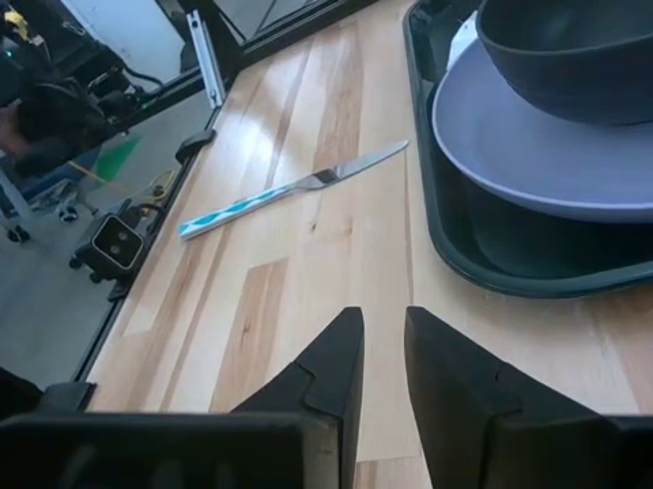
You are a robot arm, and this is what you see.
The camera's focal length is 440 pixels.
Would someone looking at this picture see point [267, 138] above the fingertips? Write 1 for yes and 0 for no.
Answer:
1.
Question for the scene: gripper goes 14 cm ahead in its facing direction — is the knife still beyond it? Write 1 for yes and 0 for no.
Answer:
1
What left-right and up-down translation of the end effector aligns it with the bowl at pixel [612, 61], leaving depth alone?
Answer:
Lining the jaws up with the bowl requires a translation of 10.4 cm right and 6.4 cm up.
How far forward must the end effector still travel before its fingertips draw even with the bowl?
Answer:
Along the tool axis, the bowl sits beyond the tool tip by 10.5 cm.
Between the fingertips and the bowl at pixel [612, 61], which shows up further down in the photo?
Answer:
In the photo, the fingertips appear further down.
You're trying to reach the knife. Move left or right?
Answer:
With respect to the fingers, the knife is located on the left.
